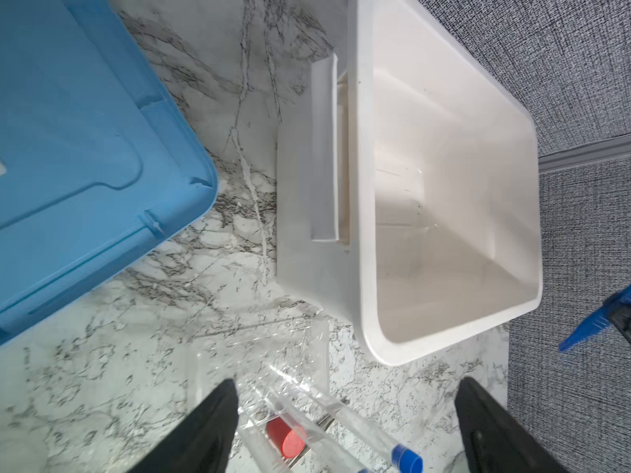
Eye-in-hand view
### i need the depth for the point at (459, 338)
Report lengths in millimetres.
about 196 mm

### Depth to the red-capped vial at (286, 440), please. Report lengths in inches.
about 10.2 in

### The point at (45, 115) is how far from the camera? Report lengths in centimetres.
about 21.2 cm

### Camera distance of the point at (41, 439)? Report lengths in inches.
about 8.0 in

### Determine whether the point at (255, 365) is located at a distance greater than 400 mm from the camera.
no

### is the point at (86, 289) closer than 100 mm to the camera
no

